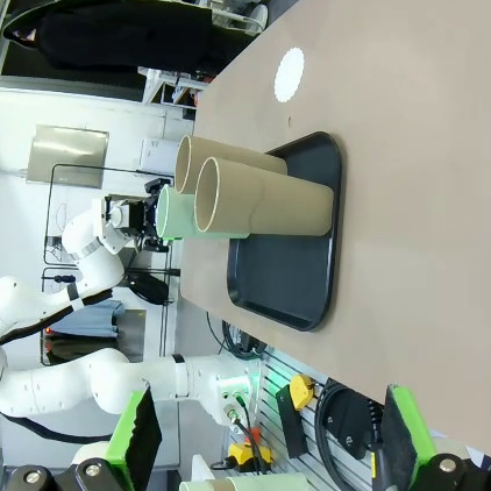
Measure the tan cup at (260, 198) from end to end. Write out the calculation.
Actual size ~ 16.8 cm
Opposite edges: (195, 193), (332, 205)
Size in pixels = sqrt((332 - 195)**2 + (205 - 193)**2) = 138 px
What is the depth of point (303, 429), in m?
0.819
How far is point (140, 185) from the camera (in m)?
4.162
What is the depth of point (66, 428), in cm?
396.4
